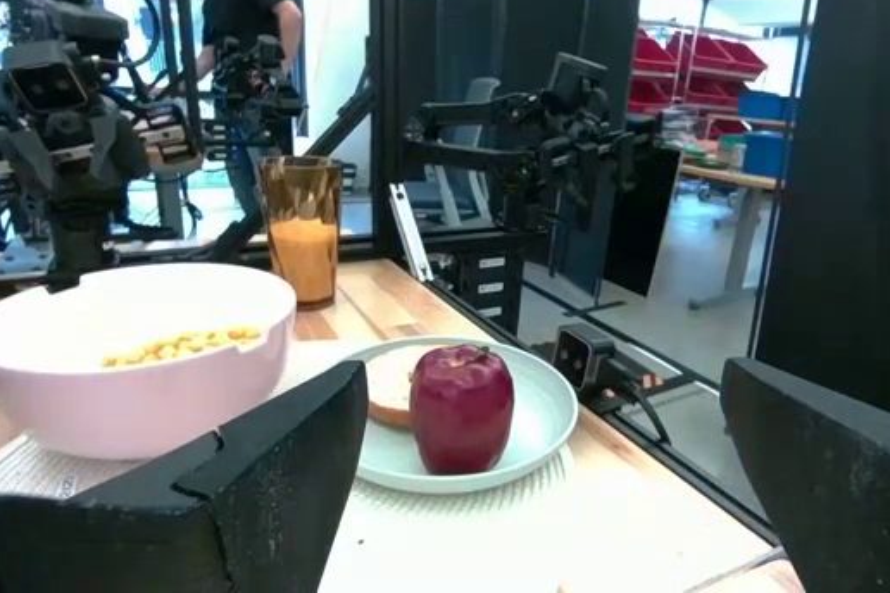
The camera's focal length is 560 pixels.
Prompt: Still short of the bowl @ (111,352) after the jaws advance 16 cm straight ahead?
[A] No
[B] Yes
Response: B

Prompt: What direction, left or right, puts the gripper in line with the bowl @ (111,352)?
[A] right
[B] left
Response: B

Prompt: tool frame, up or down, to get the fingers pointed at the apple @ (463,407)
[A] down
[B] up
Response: A

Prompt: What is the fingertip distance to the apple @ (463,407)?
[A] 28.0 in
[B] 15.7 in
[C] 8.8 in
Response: C

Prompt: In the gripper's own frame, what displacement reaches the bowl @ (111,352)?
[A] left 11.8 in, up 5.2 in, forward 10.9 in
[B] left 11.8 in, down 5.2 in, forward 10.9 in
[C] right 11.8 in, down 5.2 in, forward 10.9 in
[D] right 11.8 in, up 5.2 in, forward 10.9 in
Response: B

